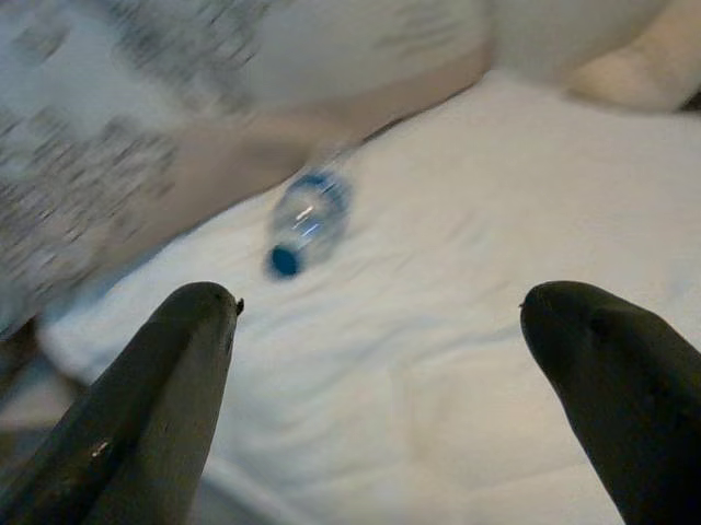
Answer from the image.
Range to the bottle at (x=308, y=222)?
Around 417 millimetres.
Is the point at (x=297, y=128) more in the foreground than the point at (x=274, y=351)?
nope
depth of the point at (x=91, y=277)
356 millimetres from the camera.
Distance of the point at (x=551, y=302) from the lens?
Maybe 93 millimetres.
